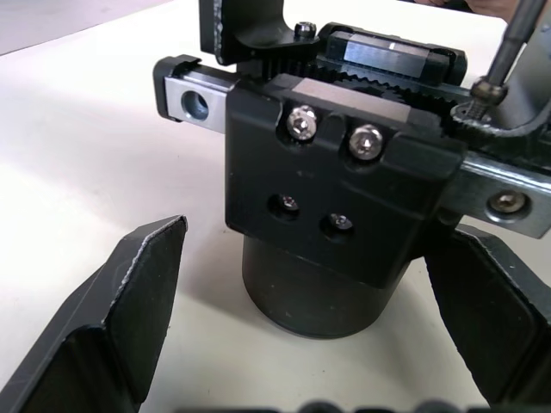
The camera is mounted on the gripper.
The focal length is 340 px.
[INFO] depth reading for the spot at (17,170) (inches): 5
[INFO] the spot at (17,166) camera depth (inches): 5
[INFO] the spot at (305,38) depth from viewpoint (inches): 3
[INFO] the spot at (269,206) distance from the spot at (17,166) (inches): 5
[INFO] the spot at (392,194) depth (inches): 2
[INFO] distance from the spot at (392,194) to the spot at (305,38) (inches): 2
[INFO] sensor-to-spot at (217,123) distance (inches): 3
